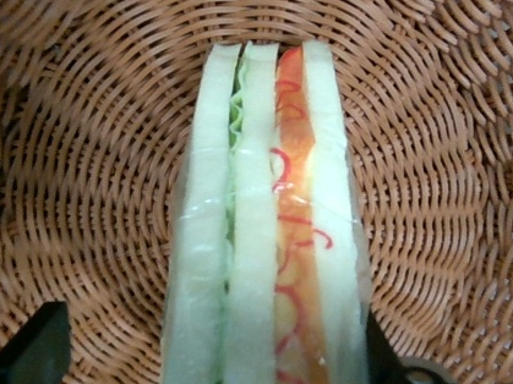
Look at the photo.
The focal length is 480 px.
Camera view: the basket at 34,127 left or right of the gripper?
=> left
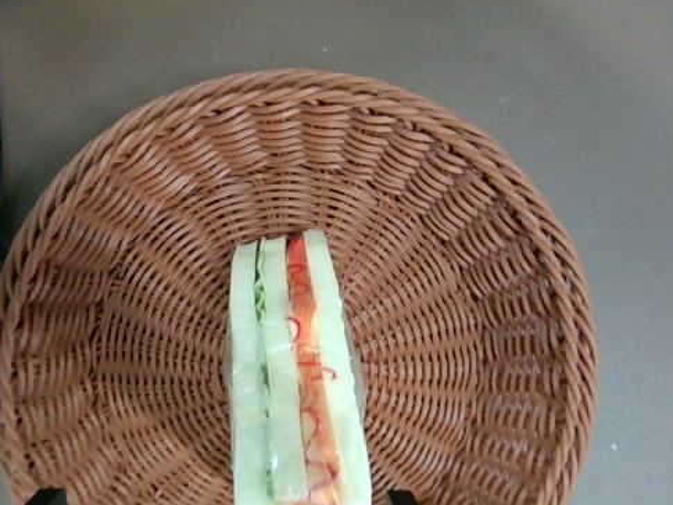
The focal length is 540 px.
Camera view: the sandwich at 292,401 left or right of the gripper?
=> right
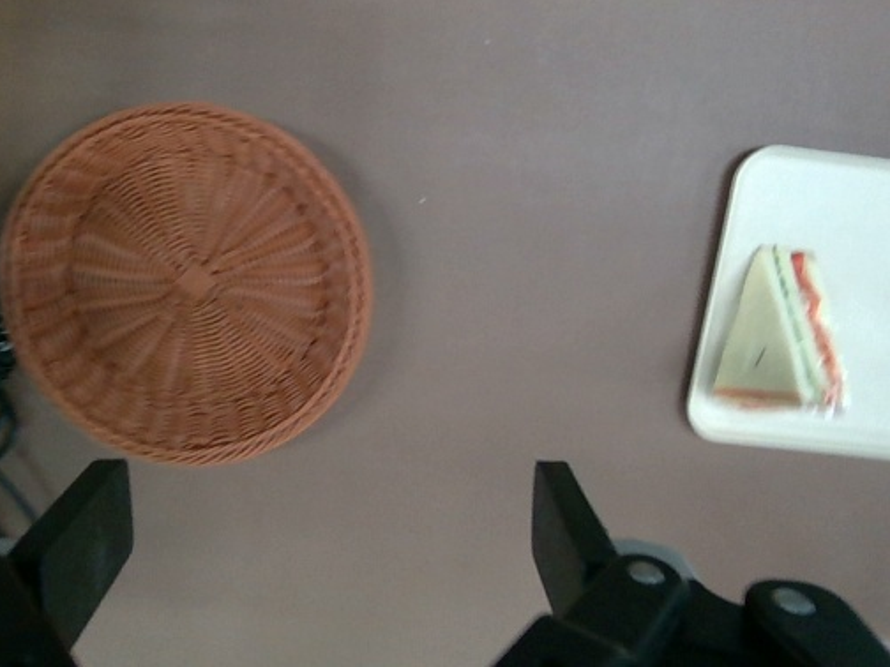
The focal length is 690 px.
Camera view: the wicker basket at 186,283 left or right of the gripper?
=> left
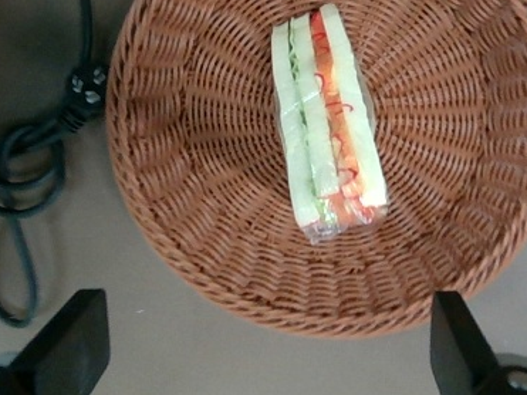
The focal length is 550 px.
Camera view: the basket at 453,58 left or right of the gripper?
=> right
